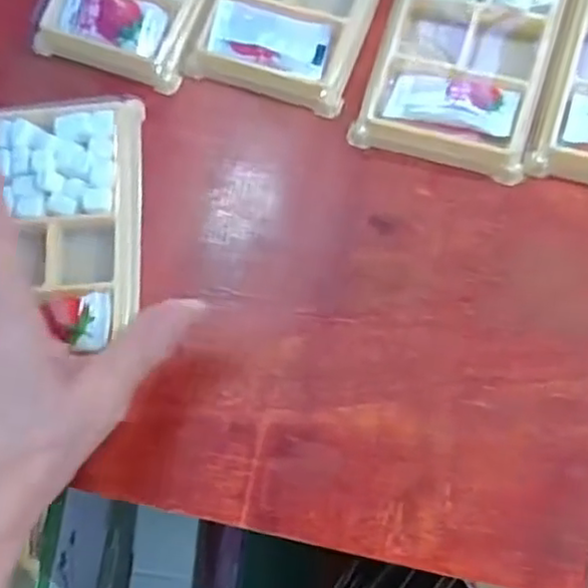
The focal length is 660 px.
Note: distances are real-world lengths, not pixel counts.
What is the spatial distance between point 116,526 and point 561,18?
52.6cm

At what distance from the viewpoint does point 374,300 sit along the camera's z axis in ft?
0.985

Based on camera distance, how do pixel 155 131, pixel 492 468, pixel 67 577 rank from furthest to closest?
pixel 67 577 > pixel 155 131 > pixel 492 468

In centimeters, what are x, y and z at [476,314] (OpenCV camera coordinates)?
(8.1, 1.0, 29.3)

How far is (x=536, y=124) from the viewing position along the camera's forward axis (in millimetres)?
303

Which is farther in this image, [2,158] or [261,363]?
[2,158]

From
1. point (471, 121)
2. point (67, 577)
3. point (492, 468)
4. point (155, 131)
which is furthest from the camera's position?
point (67, 577)

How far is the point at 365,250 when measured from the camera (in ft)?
1.012

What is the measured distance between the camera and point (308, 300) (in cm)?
30.5

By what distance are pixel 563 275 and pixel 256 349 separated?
0.141m

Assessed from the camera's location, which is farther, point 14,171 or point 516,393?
point 14,171

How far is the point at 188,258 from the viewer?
31.7 cm

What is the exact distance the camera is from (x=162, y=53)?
0.340 metres

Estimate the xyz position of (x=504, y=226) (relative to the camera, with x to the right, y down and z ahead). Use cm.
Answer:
(9.5, -3.0, 30.3)

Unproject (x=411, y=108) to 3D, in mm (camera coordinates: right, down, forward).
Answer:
(54, -84, 313)

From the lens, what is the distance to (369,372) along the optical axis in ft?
0.952

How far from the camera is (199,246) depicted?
31.9 cm

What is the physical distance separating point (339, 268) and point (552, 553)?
0.502 feet

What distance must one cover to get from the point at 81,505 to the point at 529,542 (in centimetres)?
35.1

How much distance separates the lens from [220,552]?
726 mm

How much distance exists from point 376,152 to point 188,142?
0.303ft

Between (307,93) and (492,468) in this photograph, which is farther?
(307,93)

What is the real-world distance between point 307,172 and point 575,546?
0.673ft
